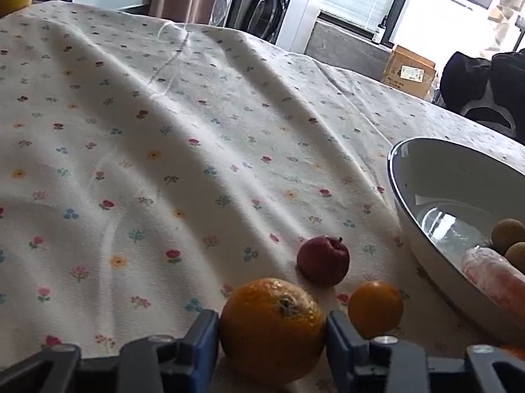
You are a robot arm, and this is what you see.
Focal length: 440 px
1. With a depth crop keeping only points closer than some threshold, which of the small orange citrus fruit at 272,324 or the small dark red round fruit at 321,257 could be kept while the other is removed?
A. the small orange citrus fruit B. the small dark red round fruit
A
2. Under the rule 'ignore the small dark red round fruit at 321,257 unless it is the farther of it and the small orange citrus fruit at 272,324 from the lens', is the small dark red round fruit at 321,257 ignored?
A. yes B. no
B
